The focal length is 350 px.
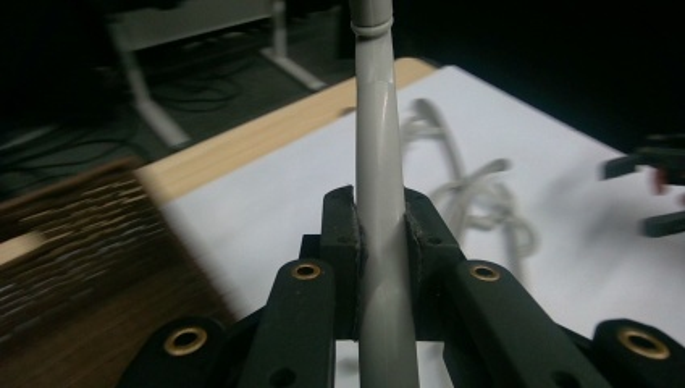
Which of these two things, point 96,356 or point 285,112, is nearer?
point 96,356

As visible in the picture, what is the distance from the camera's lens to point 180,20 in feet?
5.116

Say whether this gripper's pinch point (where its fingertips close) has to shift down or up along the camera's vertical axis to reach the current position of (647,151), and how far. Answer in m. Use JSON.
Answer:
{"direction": "up", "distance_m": 0.056}

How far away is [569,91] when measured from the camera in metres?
0.663

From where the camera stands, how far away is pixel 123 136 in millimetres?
1472

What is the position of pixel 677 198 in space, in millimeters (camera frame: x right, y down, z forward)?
(469, 5, 487)

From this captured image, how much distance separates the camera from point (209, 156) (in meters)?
0.500

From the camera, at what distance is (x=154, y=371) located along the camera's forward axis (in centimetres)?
5.2

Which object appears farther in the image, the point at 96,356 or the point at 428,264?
the point at 96,356

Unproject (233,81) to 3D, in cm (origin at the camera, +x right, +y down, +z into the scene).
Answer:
(-56.6, -58.3, 181.1)

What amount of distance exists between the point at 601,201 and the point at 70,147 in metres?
1.733

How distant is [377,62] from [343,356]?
0.874 ft

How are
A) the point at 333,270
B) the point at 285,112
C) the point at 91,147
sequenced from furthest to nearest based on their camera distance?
the point at 91,147 → the point at 285,112 → the point at 333,270

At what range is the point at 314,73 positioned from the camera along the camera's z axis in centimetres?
192.4

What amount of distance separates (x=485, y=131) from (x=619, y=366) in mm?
550

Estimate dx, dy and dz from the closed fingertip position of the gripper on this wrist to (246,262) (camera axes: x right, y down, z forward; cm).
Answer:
(-11.1, 6.4, 25.4)

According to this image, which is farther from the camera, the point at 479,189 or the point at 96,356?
the point at 479,189

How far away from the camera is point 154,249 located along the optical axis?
13.97 inches

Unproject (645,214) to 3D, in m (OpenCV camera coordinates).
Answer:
(0.403, 0.026, 0.463)

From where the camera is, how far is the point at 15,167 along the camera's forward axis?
130.3 cm

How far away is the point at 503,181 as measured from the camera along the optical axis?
1.585ft

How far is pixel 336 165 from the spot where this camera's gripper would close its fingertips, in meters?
0.367

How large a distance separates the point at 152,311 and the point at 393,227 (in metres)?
0.317

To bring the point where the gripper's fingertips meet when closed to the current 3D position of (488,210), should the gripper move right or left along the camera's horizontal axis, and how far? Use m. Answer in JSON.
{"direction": "right", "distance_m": 0.175}

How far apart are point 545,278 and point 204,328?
0.414 metres

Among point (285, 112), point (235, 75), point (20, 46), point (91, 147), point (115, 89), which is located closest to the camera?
point (285, 112)

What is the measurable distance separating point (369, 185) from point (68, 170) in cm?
161.6
